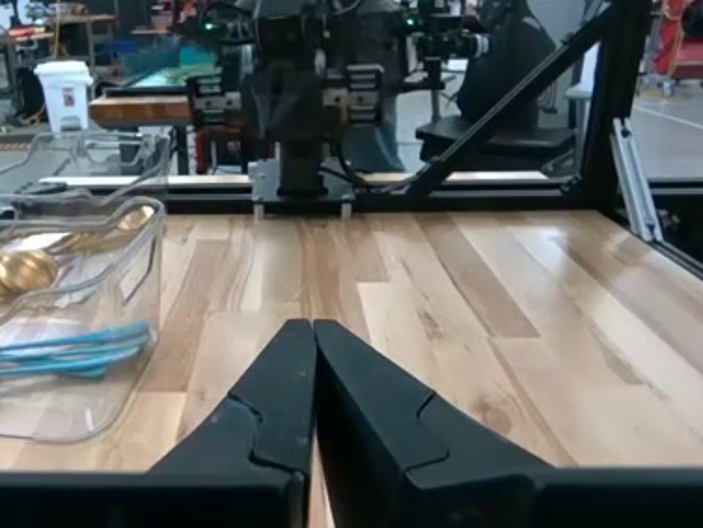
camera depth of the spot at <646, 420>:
41.5 centimeters.
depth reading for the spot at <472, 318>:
53.0 centimeters.
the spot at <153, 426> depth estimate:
37.3 centimeters.
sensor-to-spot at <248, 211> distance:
76.3 centimeters.
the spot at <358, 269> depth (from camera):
60.9 centimeters.
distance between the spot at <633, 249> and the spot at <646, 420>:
31.9 centimeters.
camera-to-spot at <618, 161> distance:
76.3 centimeters.
